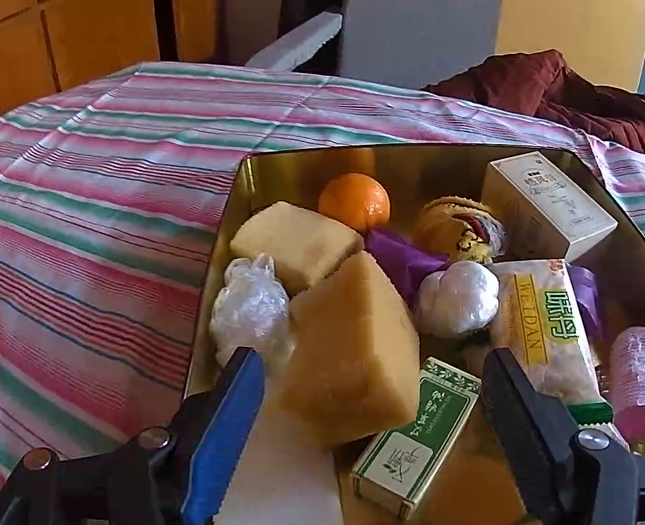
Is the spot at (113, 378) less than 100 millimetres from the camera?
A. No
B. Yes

A

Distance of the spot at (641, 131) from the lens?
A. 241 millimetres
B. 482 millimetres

B

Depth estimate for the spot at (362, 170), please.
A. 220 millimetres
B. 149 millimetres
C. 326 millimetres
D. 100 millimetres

C

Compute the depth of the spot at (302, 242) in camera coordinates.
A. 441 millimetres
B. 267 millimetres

B

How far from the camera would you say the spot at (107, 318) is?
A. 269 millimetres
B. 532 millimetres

A

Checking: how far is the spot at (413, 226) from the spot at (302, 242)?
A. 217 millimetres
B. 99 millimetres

B

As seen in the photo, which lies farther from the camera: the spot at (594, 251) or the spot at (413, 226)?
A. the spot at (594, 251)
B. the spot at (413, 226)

B

